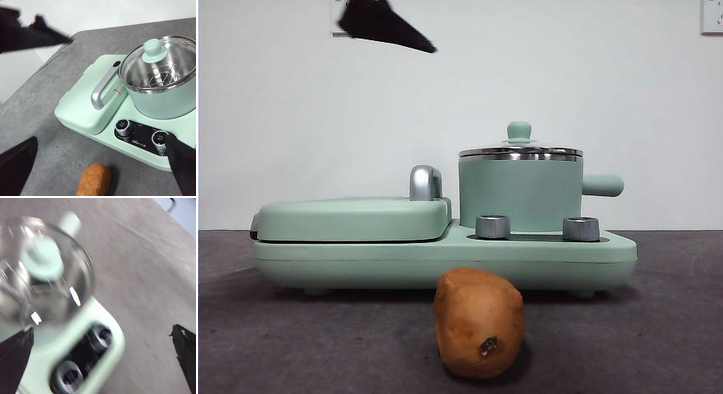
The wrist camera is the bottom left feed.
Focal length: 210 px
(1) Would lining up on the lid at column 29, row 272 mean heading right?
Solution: No.
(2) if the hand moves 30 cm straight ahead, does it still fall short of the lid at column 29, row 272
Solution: No.
